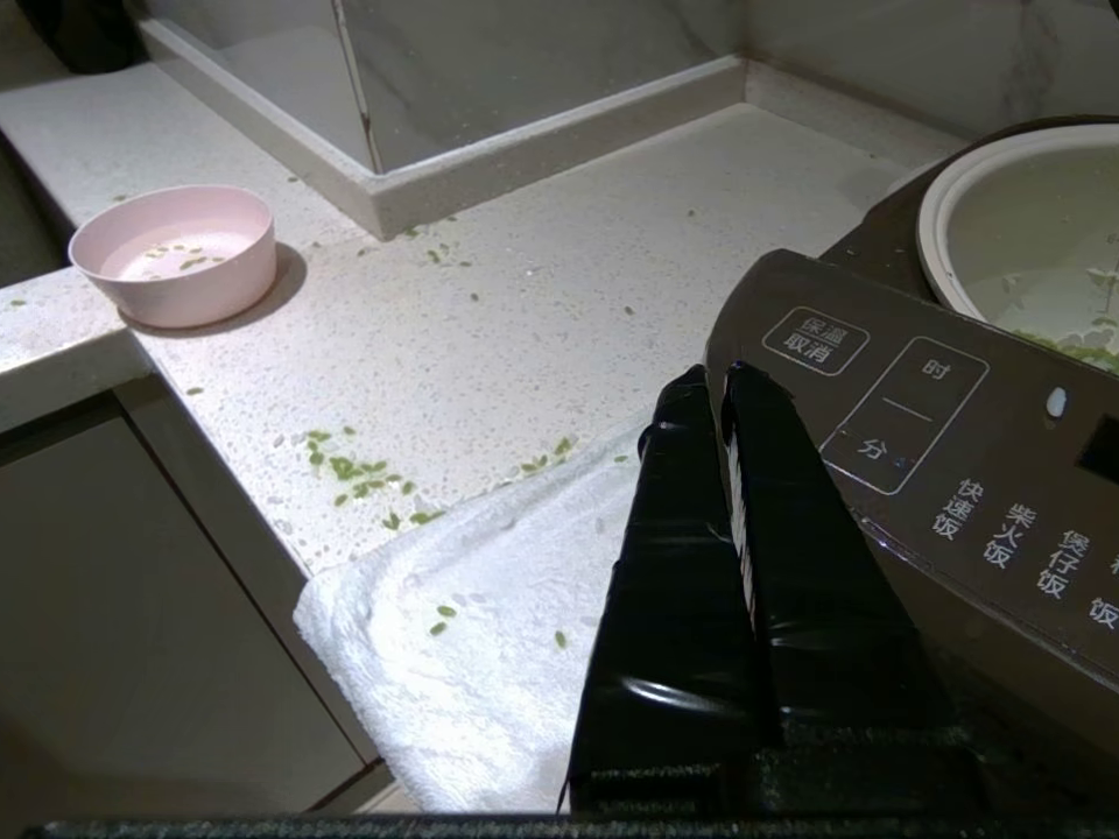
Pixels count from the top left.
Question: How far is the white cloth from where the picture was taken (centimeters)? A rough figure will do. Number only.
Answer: 31

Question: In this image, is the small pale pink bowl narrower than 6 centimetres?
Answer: no

